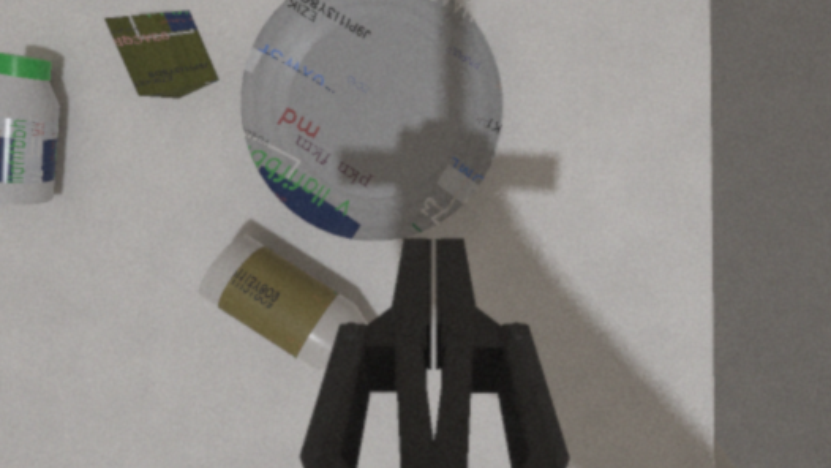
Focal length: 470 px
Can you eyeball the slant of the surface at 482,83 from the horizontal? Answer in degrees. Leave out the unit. 28
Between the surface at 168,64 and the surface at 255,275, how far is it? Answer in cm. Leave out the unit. 15.0
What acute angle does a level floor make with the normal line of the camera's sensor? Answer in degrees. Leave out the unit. 74
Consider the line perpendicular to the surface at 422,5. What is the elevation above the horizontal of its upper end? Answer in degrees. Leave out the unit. 63
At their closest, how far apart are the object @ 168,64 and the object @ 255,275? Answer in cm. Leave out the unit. 10.5
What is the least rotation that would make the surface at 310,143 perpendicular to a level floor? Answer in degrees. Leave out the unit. 90
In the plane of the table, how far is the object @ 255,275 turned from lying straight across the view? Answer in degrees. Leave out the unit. 31
